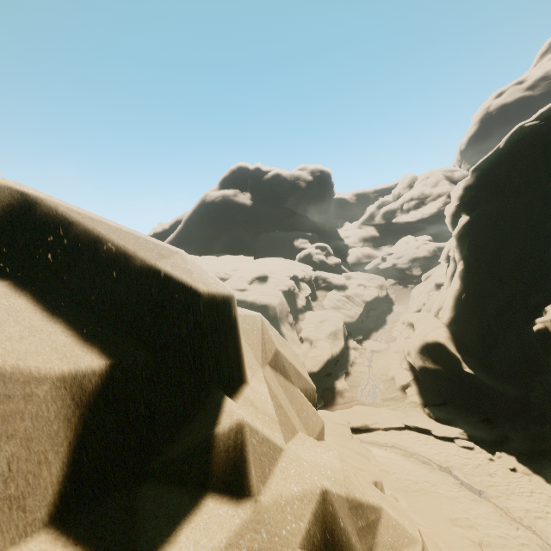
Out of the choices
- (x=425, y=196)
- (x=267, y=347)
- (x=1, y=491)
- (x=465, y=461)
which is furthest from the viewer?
(x=425, y=196)

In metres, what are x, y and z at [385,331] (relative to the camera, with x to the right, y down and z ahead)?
(14.67, 7.42, 36.81)

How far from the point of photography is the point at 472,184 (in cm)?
2102

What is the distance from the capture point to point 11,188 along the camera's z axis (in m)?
1.10

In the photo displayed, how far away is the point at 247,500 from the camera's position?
3.22 ft

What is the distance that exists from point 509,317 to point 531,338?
6.22 ft

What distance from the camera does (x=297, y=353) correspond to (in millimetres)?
27047

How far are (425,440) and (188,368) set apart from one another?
22640 millimetres

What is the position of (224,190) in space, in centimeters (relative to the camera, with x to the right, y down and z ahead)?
(-1307, -2164, 7031)

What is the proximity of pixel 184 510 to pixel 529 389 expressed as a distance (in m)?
24.3

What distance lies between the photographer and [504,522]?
1196 centimetres

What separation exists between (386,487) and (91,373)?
16.1m

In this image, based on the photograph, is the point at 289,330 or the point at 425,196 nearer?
the point at 289,330

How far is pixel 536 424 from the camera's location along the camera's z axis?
16.1 meters

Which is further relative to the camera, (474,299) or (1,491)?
(474,299)

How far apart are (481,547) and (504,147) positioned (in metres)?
22.2

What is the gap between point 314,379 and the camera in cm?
2598

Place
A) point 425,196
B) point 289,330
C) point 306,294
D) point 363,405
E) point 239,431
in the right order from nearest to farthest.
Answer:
point 239,431 < point 363,405 < point 289,330 < point 306,294 < point 425,196

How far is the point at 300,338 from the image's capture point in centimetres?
2942

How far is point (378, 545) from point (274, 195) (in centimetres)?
8079

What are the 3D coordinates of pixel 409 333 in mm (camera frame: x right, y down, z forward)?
(13523, 5870, 27828)

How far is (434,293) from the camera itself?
104 feet

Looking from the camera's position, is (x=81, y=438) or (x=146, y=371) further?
(x=146, y=371)
